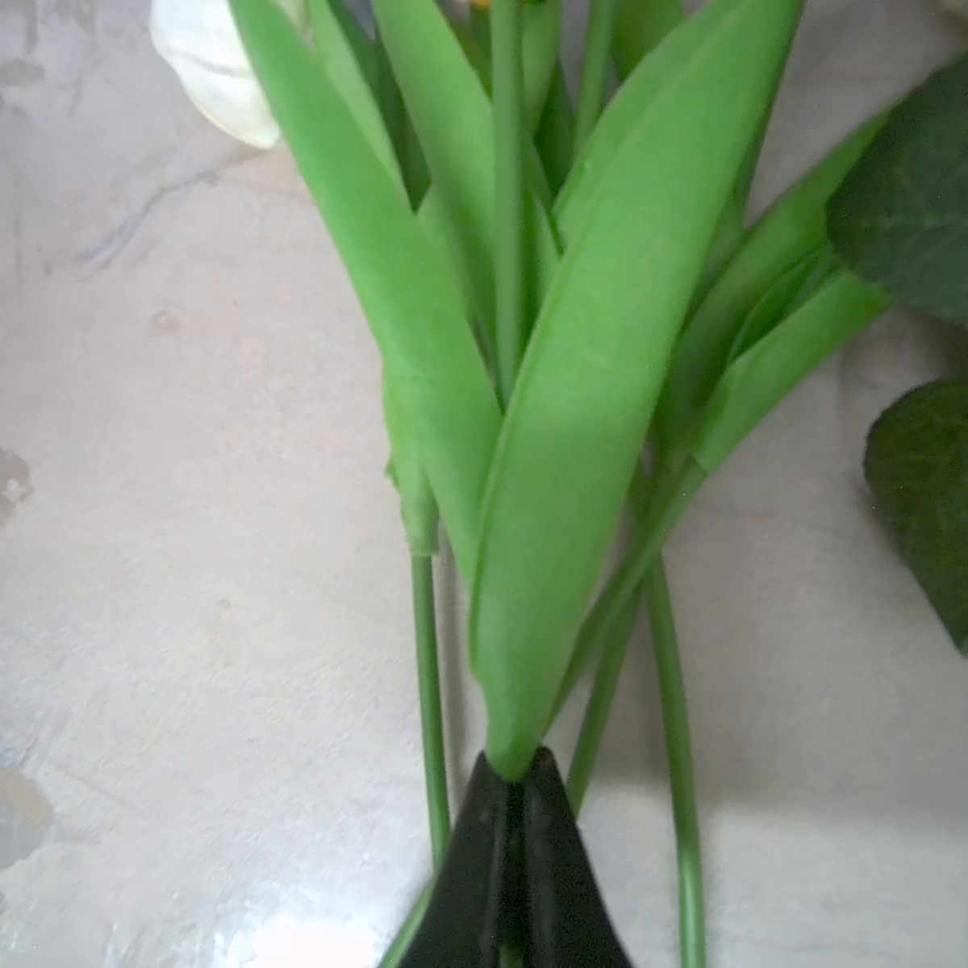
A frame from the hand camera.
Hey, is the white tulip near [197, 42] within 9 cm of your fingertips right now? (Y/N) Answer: N
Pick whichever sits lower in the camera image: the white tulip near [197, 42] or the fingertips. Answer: the fingertips
